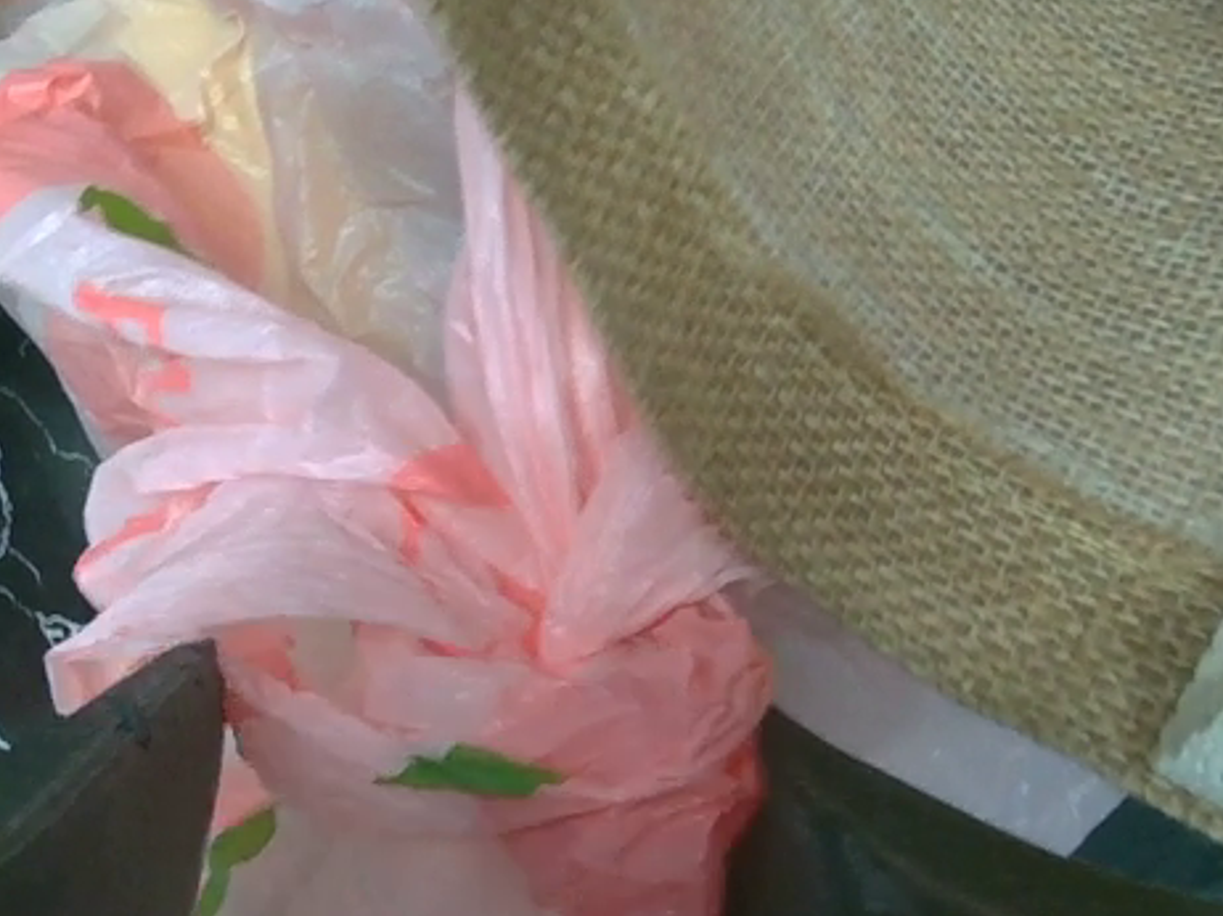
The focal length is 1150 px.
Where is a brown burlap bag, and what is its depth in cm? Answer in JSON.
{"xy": [1057, 186], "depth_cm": 14.8}
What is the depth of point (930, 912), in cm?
7.0
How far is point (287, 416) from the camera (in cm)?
13.9
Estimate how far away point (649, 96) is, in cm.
11.5
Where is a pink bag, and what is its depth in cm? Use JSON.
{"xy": [448, 567], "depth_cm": 12.8}
